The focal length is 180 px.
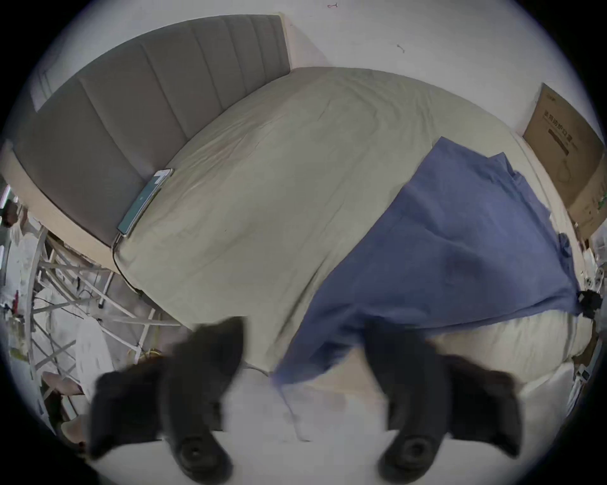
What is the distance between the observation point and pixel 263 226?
0.200m

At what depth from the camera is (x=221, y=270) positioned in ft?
0.591

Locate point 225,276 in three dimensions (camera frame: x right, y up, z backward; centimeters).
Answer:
(-8.3, -3.5, -17.7)

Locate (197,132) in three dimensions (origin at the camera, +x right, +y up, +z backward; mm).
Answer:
(-288, 302, -370)

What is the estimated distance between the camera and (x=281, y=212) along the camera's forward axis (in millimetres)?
207

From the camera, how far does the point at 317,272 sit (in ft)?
0.556

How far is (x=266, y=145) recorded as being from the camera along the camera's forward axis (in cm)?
28.0

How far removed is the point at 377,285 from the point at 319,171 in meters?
0.166

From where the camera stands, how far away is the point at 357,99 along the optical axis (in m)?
0.357

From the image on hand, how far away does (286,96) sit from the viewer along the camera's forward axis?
0.403m

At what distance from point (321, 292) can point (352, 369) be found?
77mm

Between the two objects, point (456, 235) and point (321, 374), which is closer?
point (321, 374)

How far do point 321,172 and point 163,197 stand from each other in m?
0.278

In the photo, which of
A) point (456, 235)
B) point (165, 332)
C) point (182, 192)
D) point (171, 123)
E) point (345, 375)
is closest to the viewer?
point (345, 375)

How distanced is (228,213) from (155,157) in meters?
0.298

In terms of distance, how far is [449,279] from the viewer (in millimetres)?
145

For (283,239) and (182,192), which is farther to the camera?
(182,192)

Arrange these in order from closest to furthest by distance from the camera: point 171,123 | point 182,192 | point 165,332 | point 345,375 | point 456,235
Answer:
point 345,375 < point 456,235 < point 182,192 < point 171,123 < point 165,332

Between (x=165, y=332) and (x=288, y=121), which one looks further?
(x=165, y=332)

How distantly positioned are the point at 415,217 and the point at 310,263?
13.7 centimetres

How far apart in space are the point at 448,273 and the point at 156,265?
0.357 m

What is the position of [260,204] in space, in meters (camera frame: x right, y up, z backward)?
(-0.054, 0.049, -0.216)

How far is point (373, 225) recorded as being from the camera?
0.613 ft
